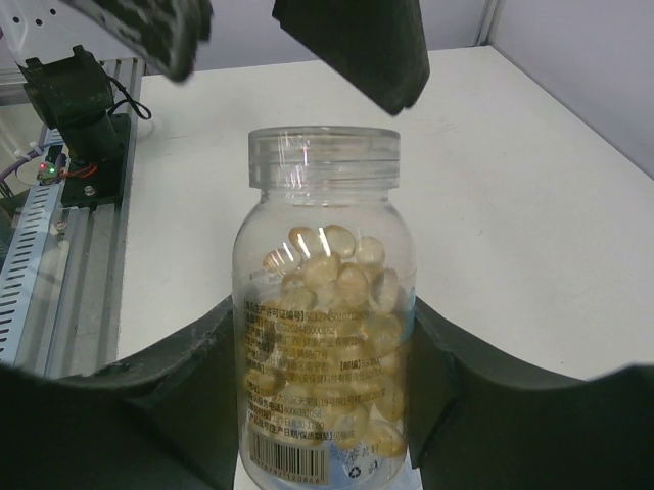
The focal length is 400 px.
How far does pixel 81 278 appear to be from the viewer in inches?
16.42

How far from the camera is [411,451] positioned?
0.377 ft

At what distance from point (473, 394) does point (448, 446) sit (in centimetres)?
2.1

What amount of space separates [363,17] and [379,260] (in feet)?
0.25

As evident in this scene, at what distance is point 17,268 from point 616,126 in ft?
2.80

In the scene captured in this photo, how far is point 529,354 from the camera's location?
37.4 cm

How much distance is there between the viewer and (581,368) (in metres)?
0.37

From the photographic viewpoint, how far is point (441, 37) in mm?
877

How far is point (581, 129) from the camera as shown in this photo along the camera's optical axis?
642 millimetres

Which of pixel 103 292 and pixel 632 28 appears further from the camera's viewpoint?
pixel 632 28

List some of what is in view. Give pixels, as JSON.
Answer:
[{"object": "clear bottle", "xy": [322, 306]}]

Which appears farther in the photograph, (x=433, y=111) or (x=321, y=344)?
(x=433, y=111)

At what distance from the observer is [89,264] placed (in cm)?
42.9

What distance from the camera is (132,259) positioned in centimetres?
43.1

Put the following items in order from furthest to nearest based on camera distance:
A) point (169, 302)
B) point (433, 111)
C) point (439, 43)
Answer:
point (439, 43) → point (433, 111) → point (169, 302)

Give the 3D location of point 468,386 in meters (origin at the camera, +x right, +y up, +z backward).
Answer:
(0.025, -0.024, -0.069)

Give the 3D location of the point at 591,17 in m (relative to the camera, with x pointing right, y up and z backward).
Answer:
(0.430, 0.377, -0.645)

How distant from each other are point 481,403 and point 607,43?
783mm
